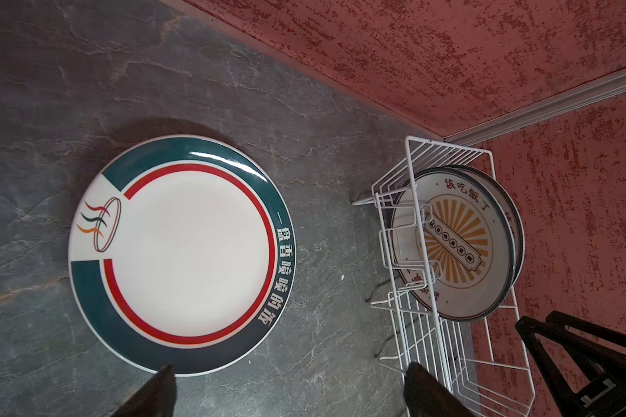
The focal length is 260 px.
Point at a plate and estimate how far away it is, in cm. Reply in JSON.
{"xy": [183, 240], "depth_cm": 24.8}
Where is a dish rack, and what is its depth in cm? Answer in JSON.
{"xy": [498, 379], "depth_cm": 64.6}
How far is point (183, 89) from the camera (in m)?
0.270
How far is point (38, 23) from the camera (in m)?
0.203
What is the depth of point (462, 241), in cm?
34.5
